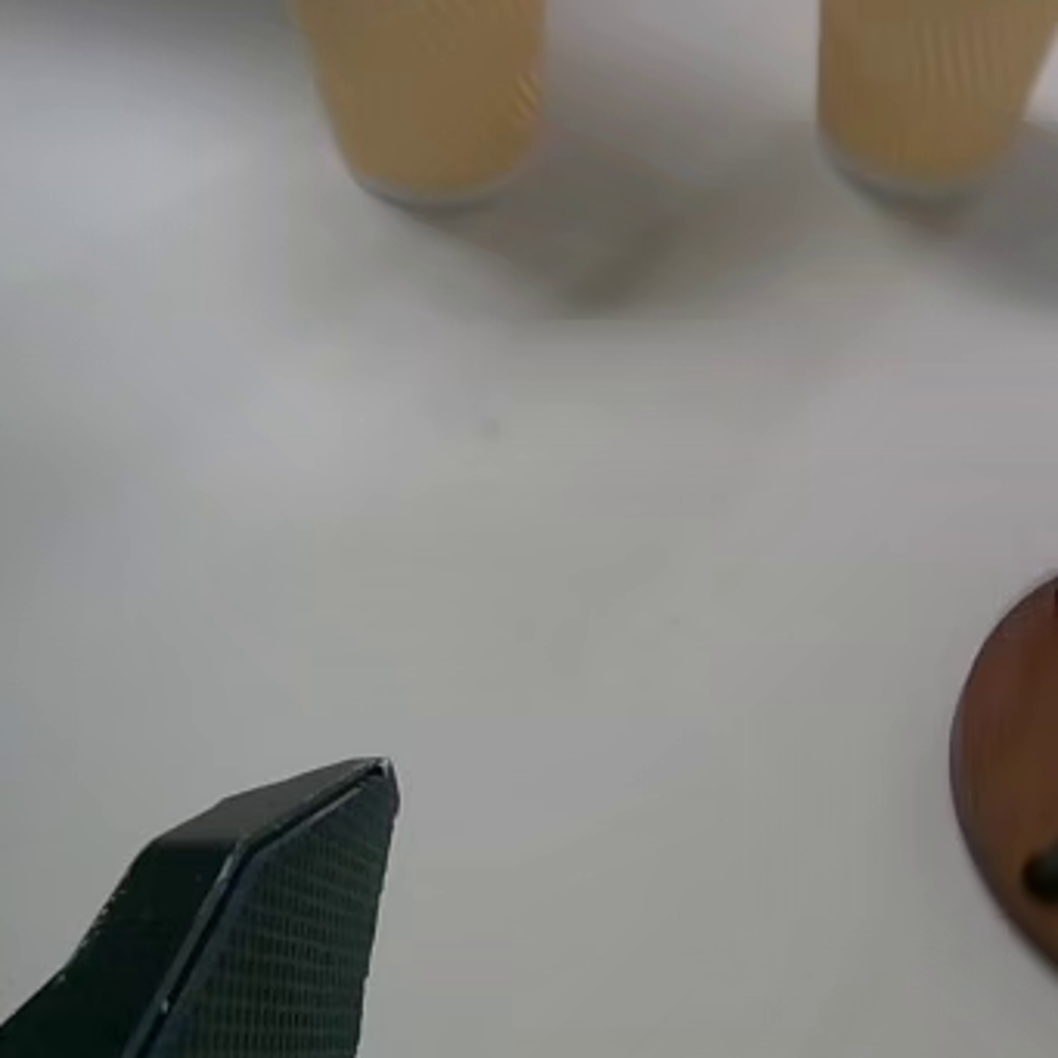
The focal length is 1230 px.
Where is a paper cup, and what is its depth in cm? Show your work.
Pixel: (417, 13)
Opposite edges: (311, 63), (538, 63)
Apparent size = 538 - 311 = 227 px
Real size ~ 5.3 cm
Distance = focal length * real size / apparent size = 1230 * 5.3 / 227 = 28.7 cm
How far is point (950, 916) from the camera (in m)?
0.231
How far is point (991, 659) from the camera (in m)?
0.252
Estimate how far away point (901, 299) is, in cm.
30.9
